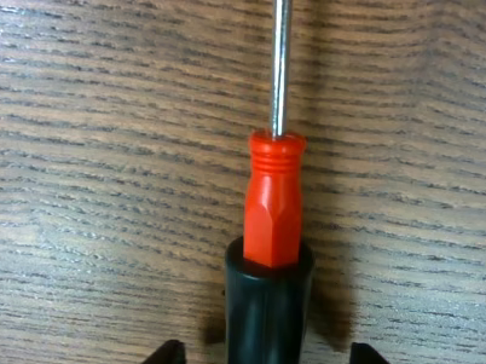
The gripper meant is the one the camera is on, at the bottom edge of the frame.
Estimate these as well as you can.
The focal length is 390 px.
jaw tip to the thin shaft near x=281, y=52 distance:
6.9 cm
